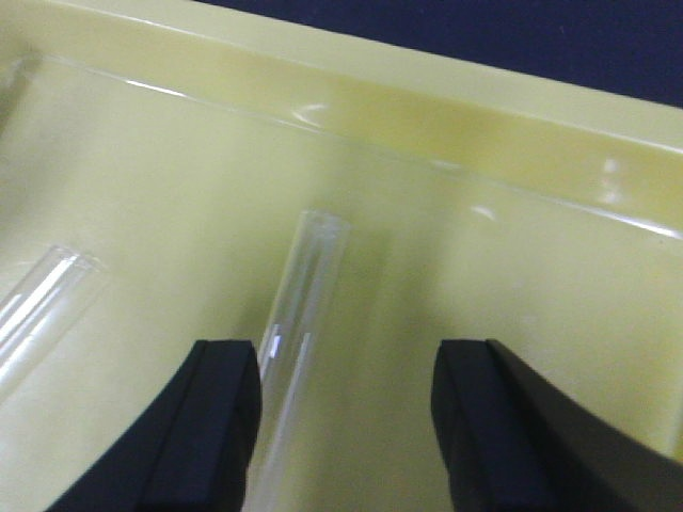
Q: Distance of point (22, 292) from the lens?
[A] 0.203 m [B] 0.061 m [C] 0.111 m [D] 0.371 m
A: [A] 0.203 m
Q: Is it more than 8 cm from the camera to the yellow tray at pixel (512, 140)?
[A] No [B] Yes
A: [B] Yes
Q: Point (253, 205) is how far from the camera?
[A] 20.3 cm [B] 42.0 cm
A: [A] 20.3 cm
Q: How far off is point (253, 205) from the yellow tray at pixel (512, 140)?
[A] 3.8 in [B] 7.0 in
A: [A] 3.8 in
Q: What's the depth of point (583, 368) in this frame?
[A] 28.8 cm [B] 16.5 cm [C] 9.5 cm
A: [B] 16.5 cm
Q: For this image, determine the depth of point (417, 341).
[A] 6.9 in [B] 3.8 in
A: [A] 6.9 in
